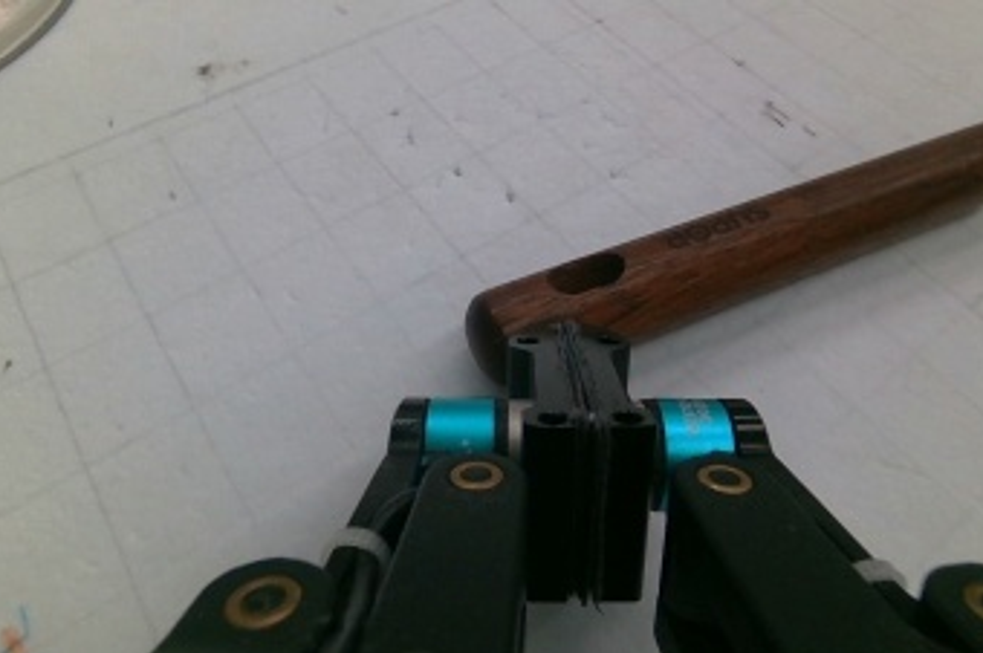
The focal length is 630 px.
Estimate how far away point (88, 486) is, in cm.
10.7
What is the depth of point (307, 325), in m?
0.125
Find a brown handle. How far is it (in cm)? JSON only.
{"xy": [689, 270], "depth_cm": 10.1}
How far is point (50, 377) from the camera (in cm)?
11.8
